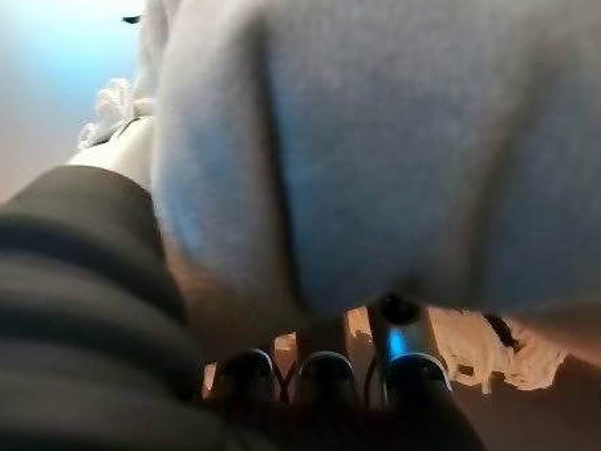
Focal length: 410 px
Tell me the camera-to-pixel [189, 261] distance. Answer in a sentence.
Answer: From the lens, pixel [189, 261] is about 2.7 in away.
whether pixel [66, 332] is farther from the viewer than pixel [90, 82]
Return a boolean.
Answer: false
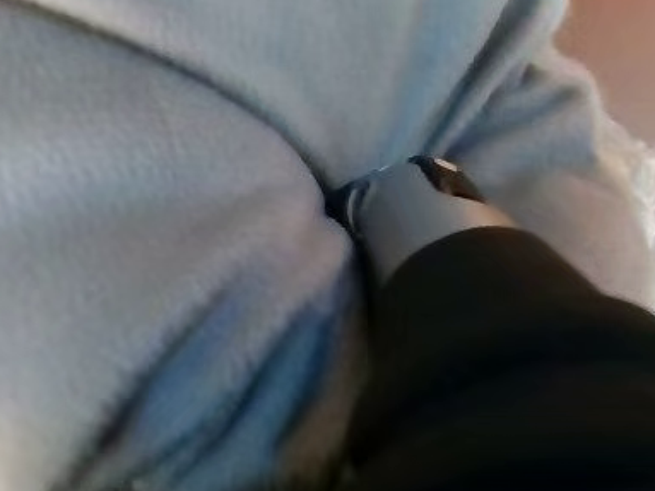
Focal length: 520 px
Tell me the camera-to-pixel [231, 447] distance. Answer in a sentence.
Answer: From the lens, pixel [231, 447] is about 2.5 in away.
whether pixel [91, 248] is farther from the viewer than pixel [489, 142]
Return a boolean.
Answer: false
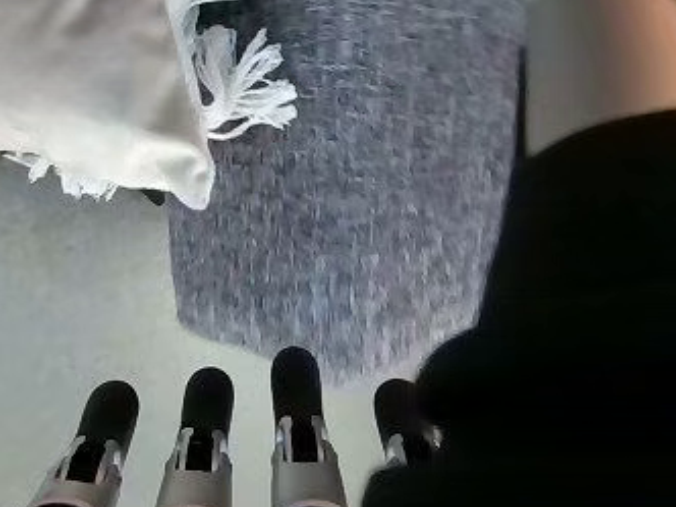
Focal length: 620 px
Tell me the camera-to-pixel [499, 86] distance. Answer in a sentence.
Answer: From the lens, pixel [499, 86] is about 12.4 in away.
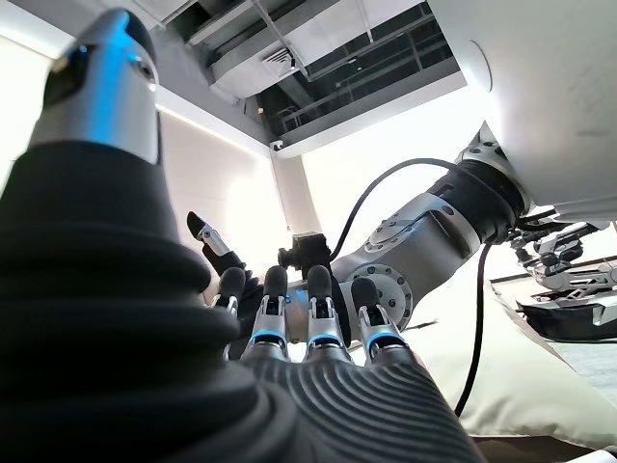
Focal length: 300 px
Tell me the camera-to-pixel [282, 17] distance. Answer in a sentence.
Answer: From the lens, pixel [282, 17] is about 126.7 in away.
